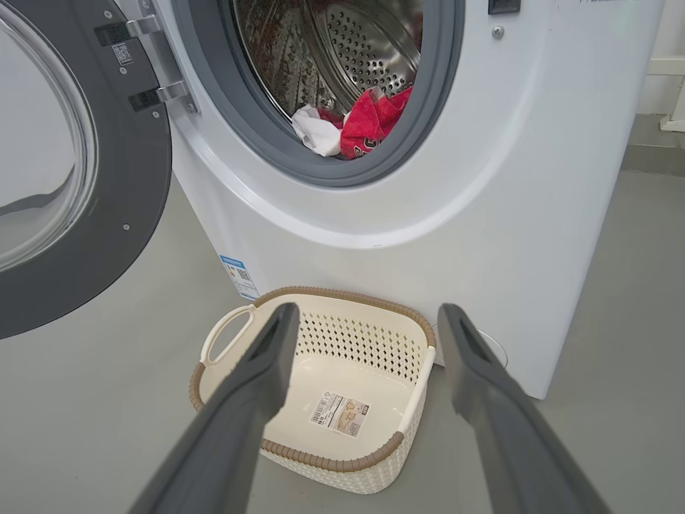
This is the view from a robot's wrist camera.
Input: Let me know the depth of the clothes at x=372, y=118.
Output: around 42.3 cm
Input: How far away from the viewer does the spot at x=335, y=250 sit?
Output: around 48.2 cm
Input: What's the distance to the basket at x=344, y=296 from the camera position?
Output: around 51.7 cm
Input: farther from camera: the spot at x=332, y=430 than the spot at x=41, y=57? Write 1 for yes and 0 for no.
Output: 1
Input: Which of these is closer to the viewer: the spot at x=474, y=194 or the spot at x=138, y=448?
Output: the spot at x=474, y=194
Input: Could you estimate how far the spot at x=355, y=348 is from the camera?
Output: around 56.0 cm
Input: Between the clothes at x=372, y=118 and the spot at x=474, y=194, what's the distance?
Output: around 16.2 cm
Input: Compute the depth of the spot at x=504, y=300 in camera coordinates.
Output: around 39.3 cm
